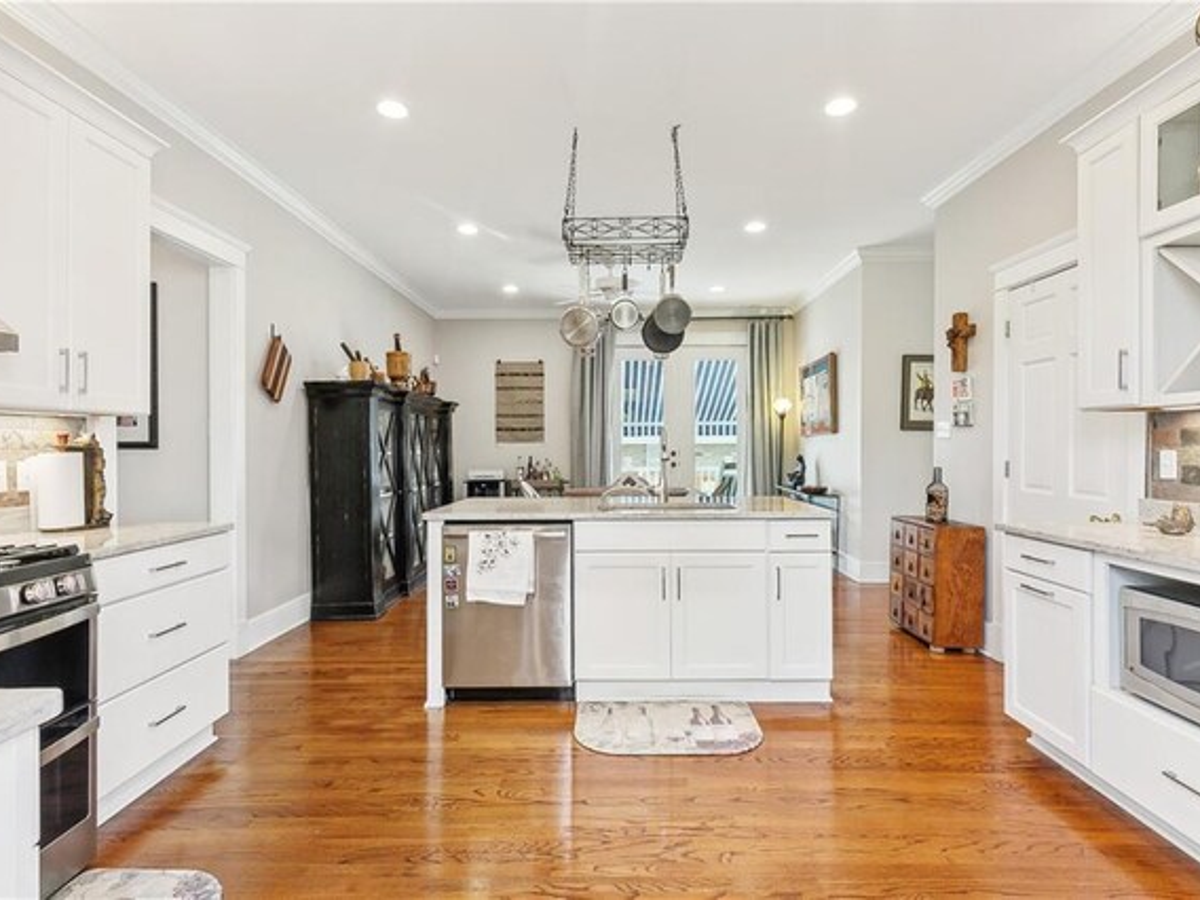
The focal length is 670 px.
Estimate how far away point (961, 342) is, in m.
4.137
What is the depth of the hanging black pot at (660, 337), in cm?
399.6
